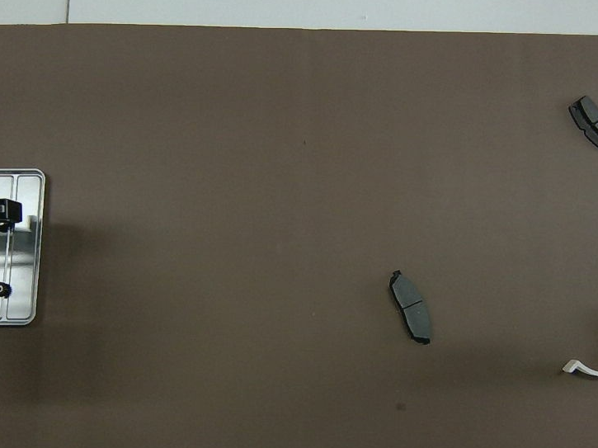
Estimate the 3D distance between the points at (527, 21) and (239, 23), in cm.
47.7
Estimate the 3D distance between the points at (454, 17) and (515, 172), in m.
0.28
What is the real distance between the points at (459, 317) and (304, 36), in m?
0.52
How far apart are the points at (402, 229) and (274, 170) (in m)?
0.22
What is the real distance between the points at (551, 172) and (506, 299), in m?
0.22
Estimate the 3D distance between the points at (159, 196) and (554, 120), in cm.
64.5
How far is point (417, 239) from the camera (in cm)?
88.6
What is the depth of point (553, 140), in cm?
90.0
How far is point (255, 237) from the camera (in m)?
0.89
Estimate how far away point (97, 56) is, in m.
0.92
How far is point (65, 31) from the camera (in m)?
0.93
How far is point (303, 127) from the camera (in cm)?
90.6
